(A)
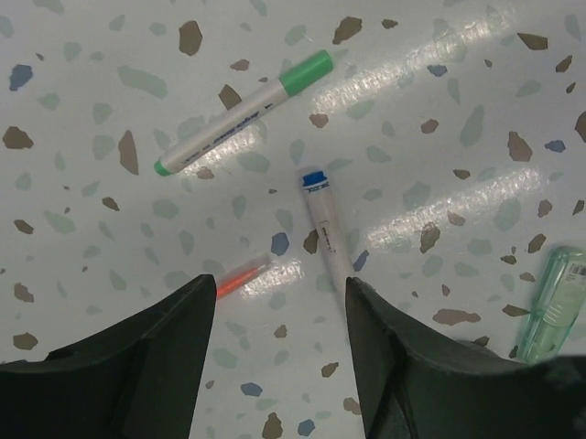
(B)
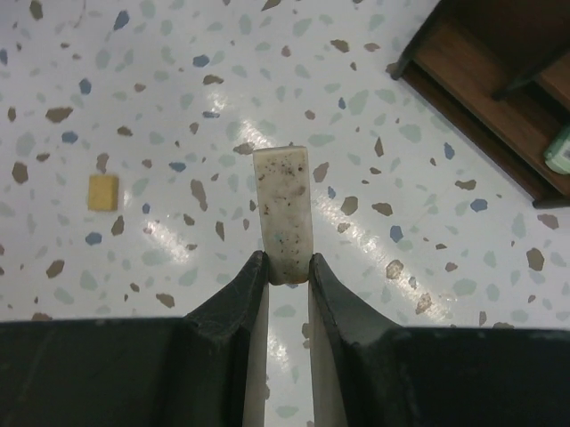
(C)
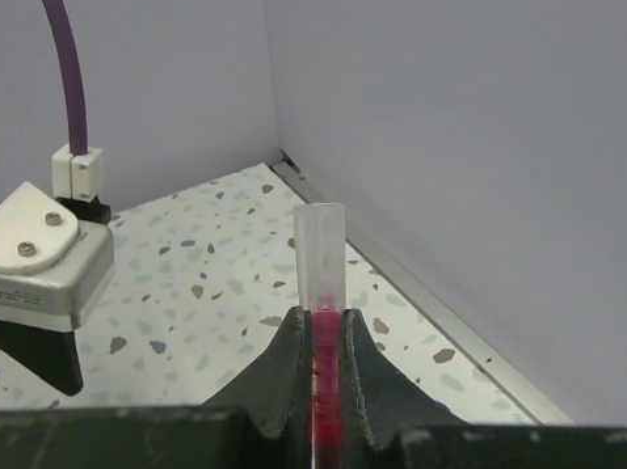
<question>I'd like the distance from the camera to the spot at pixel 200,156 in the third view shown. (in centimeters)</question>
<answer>68.8 centimetres</answer>
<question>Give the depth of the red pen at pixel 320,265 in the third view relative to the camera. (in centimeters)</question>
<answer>13.7 centimetres</answer>
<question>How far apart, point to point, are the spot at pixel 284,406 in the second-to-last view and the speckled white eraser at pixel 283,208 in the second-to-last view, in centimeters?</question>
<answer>25.4 centimetres</answer>
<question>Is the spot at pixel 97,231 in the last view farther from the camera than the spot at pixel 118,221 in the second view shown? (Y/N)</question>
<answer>N</answer>
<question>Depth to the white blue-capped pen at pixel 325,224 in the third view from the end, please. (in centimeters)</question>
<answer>21.4 centimetres</answer>
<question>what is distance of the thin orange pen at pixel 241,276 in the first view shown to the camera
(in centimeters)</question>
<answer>23.8 centimetres</answer>
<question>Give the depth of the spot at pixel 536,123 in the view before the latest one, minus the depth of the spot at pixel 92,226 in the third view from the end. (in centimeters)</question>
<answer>4.0 centimetres</answer>
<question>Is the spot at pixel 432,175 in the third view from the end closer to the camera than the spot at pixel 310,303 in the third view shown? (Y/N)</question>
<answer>N</answer>
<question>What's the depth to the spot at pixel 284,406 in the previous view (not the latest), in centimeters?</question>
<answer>31.4 centimetres</answer>
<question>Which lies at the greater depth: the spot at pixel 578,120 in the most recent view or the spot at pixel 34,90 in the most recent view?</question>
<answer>the spot at pixel 34,90 in the most recent view</answer>
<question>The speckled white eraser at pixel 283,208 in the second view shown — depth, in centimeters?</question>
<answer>12.7 centimetres</answer>
